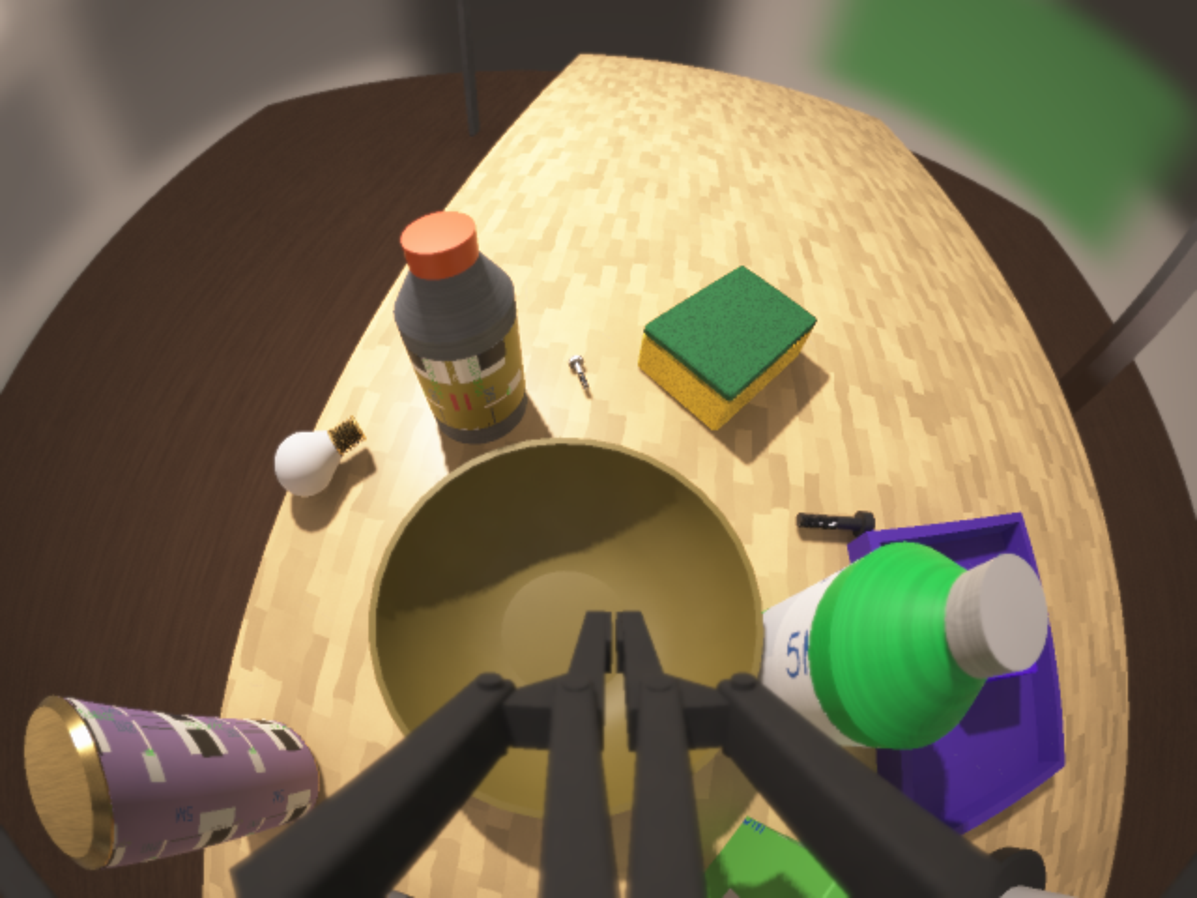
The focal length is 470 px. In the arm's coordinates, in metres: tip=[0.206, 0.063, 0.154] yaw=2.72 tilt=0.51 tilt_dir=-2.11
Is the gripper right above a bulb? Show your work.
Bulb: pixel (315, 457)
Where the gripper would land: (597, 652)
Error right in the picture ≈ -0.147 m
Error up in the picture ≈ 0.080 m
Picture right, in the arm's axes = (cos(yaw), sin(yaw)) = (cos(2.72), sin(2.72)) = (-0.912, 0.409)
Picture up, in the arm's axes = (-sin(yaw), cos(yaw)) = (-0.409, -0.912)
Move = error right × picture right + error up × picture up = -0.147 × (-0.912, 0.409) + 0.080 × (-0.409, -0.912) = (0.101, -0.133) m
Target = tip + move = (0.206, 0.063) + (0.101, -0.133) = (0.307, -0.070) m
Distance to move = √(0.101² + (-0.133)²) = 0.167 m
Lined up (within 0.02 m)? 0.167 ≥ 0.02, so no
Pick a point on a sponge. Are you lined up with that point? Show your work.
Sponge: pixel (724, 345)
Where the gripper would land: (597, 652)
Error right in the picture ≈ 0.066 m
Error up in the picture ≈ 0.156 m
Picture right, in the arm's axes = (cos(yaw), sin(yaw)) = (cos(2.72), sin(2.72)) = (-0.912, 0.409)
Picture up, in the arm's axes = (-sin(yaw), cos(yaw)) = (-0.409, -0.912)
Move = error right × picture right + error up × picture up = 0.066 × (-0.912, 0.409) + 0.156 × (-0.409, -0.912) = (-0.124, -0.115) m
Target = tip + move = (0.206, 0.063) + (-0.124, -0.115) = (0.082, -0.052) m
Distance to move = √((-0.124)² + (-0.115)²) = 0.169 m
Lined up (within 0.02 m)? 0.169 ≥ 0.02, so no
